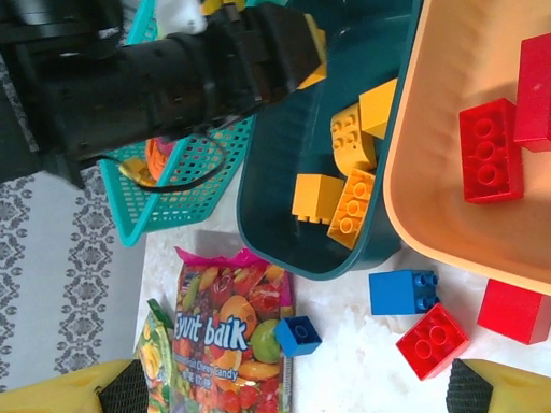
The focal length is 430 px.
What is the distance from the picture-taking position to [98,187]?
733mm

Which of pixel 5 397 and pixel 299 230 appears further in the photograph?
pixel 299 230

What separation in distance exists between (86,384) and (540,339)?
0.260 m

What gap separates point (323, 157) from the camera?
1.379 feet

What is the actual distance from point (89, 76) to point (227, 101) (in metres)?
0.083

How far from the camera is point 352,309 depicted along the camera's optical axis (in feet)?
1.215

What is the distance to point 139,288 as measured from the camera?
30.60 inches

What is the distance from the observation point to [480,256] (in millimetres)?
248

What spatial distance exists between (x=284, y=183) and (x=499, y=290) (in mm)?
235

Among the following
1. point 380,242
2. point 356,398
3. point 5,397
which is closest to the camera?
point 5,397

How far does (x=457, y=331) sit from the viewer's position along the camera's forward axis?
0.271 m

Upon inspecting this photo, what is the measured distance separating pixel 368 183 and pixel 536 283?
0.165 metres

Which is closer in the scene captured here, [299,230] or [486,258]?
[486,258]

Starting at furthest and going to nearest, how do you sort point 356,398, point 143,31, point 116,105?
point 143,31 > point 356,398 > point 116,105

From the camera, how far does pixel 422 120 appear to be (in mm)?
285

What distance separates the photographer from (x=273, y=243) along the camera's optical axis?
399 millimetres

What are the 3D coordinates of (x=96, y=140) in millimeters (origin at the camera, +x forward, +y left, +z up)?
(234, 97, 36)

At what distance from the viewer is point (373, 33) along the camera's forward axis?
1.270 ft

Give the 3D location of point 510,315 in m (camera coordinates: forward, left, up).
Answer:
(0.241, -0.139, -0.065)

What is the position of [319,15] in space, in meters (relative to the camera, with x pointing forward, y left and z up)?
(0.395, -0.041, 0.177)

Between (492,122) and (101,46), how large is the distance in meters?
0.238

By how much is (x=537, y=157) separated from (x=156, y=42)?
0.250 meters

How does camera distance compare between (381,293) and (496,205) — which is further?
(381,293)
